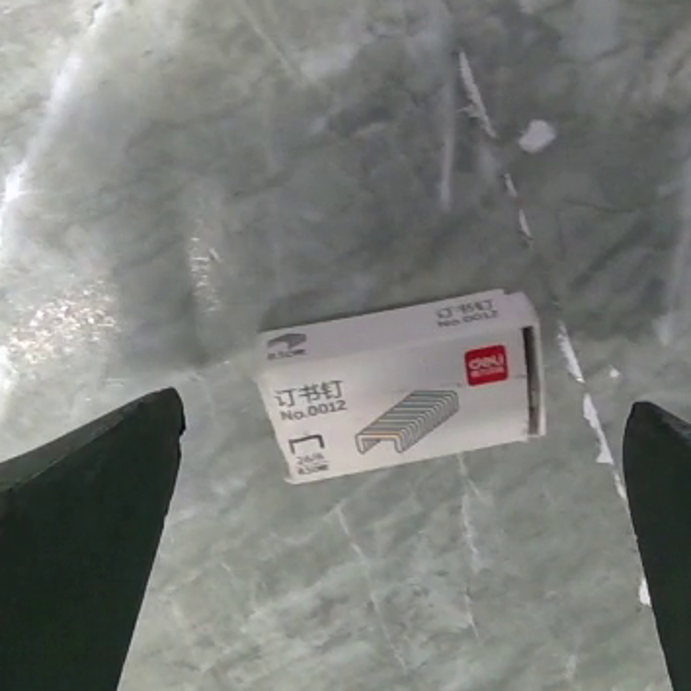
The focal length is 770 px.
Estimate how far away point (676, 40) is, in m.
0.15
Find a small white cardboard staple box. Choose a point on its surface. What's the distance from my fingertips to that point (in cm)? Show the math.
Where the fingertips would meet: at (400, 414), depth ≈ 14.9 cm
Small white cardboard staple box: at (436, 377), depth ≈ 15.3 cm
Ahead = object depth − fingertip depth = 15.3 − 14.9 = 0.4 cm
Right of the fingertips ≈ 0.7 cm
Down from the fingertips ≈ -0.7 cm
Distance = √(ahead² + right² + down²) = √(0.4² + 0.7² + (-0.7)²) = 1.1 cm
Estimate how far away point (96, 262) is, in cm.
15.0
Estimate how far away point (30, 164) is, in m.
0.14
